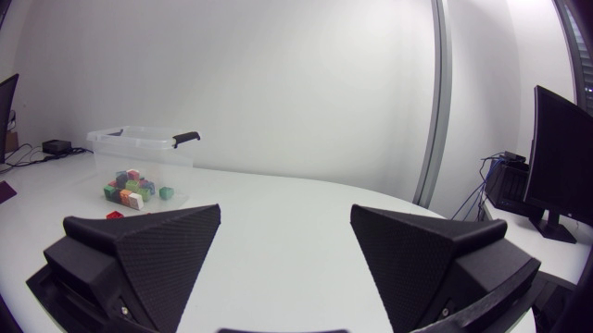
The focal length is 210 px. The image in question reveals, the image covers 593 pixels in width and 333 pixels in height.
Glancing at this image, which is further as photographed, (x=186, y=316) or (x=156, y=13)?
(x=156, y=13)

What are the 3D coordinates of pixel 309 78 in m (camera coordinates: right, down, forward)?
(0.078, -0.290, 0.747)

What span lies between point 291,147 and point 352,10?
630 millimetres

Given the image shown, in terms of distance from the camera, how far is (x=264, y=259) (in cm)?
33.5

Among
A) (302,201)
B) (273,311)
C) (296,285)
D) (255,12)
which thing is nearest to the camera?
(273,311)

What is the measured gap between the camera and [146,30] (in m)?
0.643

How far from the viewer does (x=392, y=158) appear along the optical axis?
2.756 ft

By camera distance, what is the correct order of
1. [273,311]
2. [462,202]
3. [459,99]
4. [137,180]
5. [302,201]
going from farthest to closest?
1. [462,202]
2. [459,99]
3. [302,201]
4. [137,180]
5. [273,311]

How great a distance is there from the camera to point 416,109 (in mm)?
796

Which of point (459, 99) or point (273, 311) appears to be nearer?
point (273, 311)

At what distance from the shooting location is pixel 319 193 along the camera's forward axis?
2.190 ft

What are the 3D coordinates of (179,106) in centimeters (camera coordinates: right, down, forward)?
(-42.9, -19.4, 73.9)

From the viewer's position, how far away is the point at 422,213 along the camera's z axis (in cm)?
55.8

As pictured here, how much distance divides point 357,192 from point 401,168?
315mm

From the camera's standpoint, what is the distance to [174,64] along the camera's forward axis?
0.697 meters

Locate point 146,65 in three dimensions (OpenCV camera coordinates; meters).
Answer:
(-0.597, -0.384, 0.684)

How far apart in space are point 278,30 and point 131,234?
0.820 m

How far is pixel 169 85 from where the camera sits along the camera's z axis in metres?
0.715

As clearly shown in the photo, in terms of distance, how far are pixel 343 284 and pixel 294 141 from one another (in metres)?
0.580

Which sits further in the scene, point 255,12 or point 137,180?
point 255,12

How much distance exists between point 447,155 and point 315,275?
935 mm

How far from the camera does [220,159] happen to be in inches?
31.39

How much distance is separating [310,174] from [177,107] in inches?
23.55
